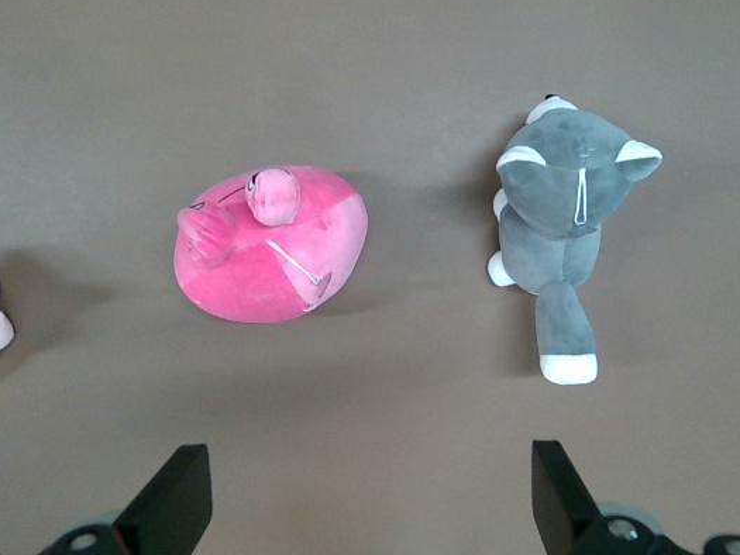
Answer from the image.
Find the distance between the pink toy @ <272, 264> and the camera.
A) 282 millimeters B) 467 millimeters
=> B) 467 millimeters
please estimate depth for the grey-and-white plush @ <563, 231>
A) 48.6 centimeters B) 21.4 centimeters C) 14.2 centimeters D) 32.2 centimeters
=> A) 48.6 centimeters
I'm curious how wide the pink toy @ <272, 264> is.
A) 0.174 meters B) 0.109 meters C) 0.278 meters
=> A) 0.174 meters
